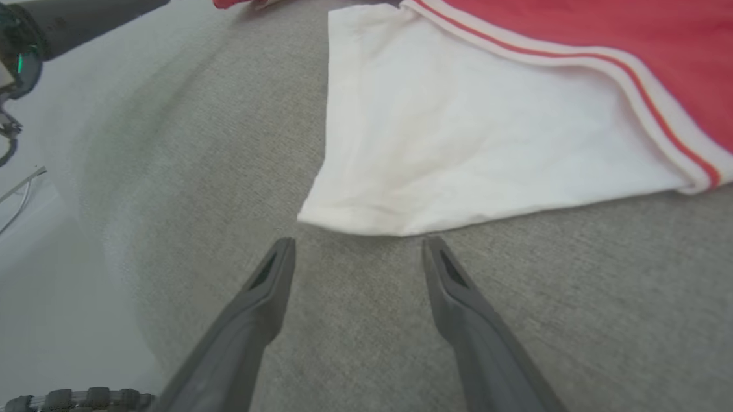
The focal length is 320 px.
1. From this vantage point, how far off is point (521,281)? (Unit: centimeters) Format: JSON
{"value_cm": 8.9}
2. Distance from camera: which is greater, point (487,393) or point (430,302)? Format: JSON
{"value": "point (430,302)"}
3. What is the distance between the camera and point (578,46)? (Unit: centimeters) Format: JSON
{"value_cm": 13.2}
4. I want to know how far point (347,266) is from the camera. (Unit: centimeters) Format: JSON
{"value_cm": 11.0}
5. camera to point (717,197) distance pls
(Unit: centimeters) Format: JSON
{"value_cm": 8.7}
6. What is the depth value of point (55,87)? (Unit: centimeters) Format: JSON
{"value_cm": 36.0}
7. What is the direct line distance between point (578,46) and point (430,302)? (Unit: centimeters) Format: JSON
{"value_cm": 12.0}
